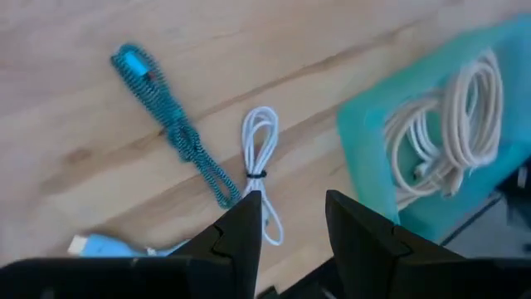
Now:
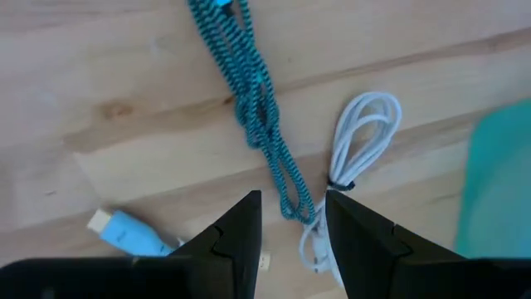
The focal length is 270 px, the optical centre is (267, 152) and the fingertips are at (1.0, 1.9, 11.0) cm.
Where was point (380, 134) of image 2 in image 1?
[269, 133]
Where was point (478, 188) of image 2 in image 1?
[355, 158]
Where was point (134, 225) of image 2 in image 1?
[108, 242]
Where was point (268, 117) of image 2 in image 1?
[190, 138]
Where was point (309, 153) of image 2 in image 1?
[228, 157]
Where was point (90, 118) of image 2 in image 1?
[59, 166]
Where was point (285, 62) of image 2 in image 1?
[193, 100]
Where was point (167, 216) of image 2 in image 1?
[131, 230]
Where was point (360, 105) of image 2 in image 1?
[252, 118]
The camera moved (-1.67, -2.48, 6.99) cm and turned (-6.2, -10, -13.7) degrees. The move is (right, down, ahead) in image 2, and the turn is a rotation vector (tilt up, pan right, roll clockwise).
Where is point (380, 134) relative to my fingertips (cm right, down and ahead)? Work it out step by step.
In image 1: (269, 133)
Lens distortion: small
Without the rotation = (269, 133) rotated by (6.2, 10, 13.7) degrees = (325, 110)
Disparity in x = 325 - 380 = -55 px
Pixels from centre = 325 - 267 = 58 px
Depth = (focal length * move right - pixels from centre * move ahead) / disparity = (270 * (-1.67) - 58 * 6.99) / (-55) = (-450.9 - 405.42) / (-55) = -856.32 / (-55) = 15.6 cm
Right of the camera = (x - centre x) * depth / focal length = (380 - 267) * 15.6 / 270 = 6.5 cm
Down from the camera = (y - centre y) * depth / focal length = (134 - 152) * 15.6 / 270 = -1.0 cm
Offset = (right, down, depth) - fingertips = (6.5, -1.0, 15.6) - (1.0, 1.9, 11.0) = (5.5, -2.9, 4.6) cm
If I closed now, would that point be between the fingertips? no
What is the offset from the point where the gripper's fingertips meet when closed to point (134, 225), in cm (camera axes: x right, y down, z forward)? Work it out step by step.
In image 1: (108, 242)
Lens distortion: small
Without the rotation = (108, 242) rotated by (6.2, 10, 13.7) degrees = (157, 174)
Disparity in y = 174 - 225 = -51 px
Pixels from centre = 174 - 152 = 22 px
Depth = (focal length * move down - pixels from centre * move ahead) / disparity = (270 * (-2.48) - 22 * 6.99) / (-51) = (-669.6 - 153.78) / (-51) = -823.38 / (-51) = 16.1 cm
Right of the camera = (x - centre x) * depth / focal length = (134 - 267) * 16.1 / 270 = -7.9 cm
Down from the camera = (y - centre y) * depth / focal length = (225 - 152) * 16.1 / 270 = 4.4 cm
Offset = (right, down, depth) - fingertips = (-7.9, 4.4, 16.1) - (1.0, 1.9, 11.0) = (-8.9, 2.5, 5.1) cm
If I closed now, would that point be between the fingertips? no
